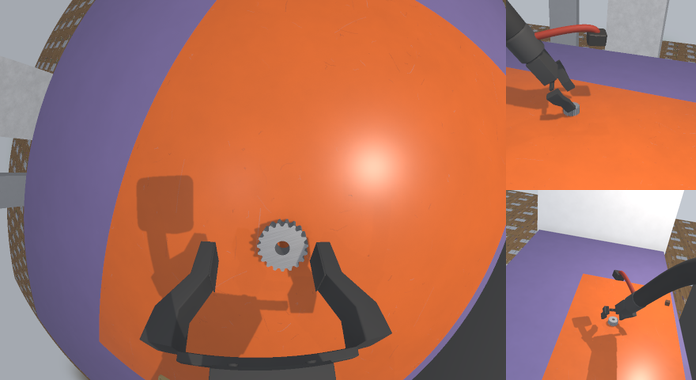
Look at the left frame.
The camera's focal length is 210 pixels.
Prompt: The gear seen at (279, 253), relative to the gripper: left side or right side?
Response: Right.

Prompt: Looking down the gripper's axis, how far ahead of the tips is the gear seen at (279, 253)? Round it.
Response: Roughly 1 centimeter.

